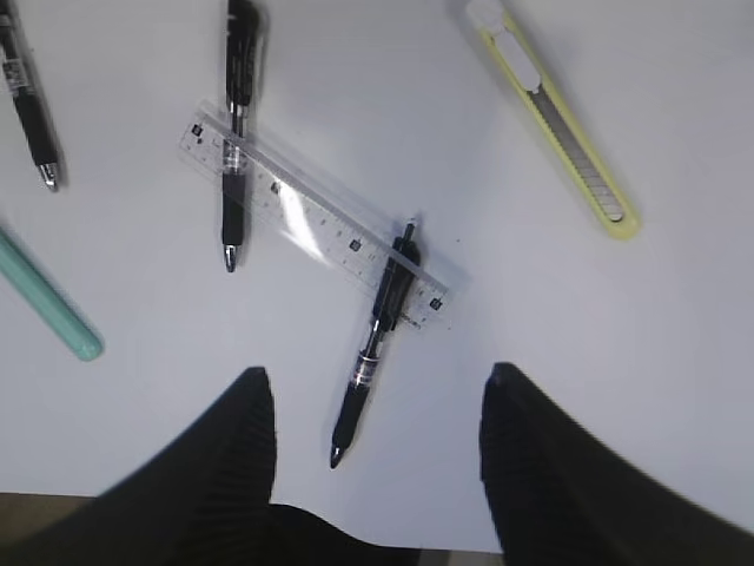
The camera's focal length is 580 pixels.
Relative to the gripper, the ruler at (289, 201) is on the left.
Relative to the jaws, the side-to-side position of the pen at (396, 277) is 1.4 centimeters right.
The pen at (396, 277) lies ahead of the gripper tips, along the gripper axis, by 16.0 centimeters.
The fingertips would draw even with the ruler at (289, 201) after a forward move of 18.2 centimeters.
